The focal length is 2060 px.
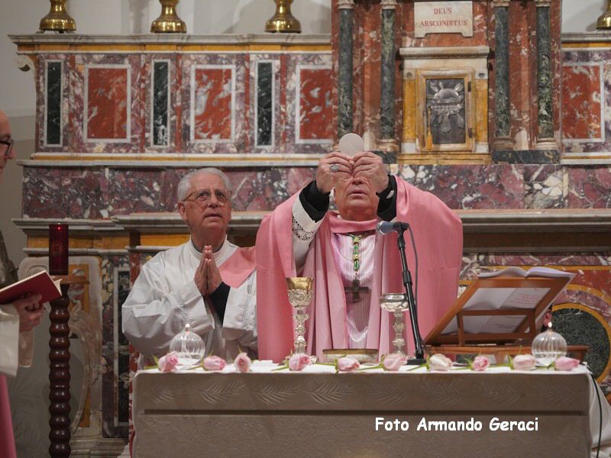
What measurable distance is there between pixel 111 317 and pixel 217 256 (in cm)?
387

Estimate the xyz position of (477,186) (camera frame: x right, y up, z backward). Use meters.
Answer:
(1.21, 0.30, -14.41)

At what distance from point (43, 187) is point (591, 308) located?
15.3 feet

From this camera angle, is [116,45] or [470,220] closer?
[470,220]

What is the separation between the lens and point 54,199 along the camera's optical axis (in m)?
15.4

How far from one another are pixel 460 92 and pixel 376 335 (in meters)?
7.19

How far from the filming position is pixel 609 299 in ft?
41.7

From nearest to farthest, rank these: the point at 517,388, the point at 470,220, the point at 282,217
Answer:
the point at 517,388, the point at 282,217, the point at 470,220

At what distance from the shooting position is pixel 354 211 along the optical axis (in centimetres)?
916

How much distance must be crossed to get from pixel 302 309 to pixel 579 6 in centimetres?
1050

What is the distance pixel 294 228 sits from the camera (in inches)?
339

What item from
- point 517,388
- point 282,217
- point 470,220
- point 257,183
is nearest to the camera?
point 517,388

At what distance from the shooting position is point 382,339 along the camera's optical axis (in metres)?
8.61

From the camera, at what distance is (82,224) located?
1490 cm

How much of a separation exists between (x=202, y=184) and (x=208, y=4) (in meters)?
7.30

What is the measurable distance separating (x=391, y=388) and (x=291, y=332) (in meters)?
2.75

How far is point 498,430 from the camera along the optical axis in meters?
5.75

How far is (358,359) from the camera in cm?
673

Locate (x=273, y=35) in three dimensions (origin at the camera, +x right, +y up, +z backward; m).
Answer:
(-0.25, 1.52, -16.16)

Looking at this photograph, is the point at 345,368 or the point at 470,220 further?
the point at 470,220

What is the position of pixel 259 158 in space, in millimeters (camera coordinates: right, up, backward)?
(-358, 547, -15930)

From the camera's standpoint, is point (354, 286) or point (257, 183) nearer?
point (354, 286)

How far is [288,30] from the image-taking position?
1644cm
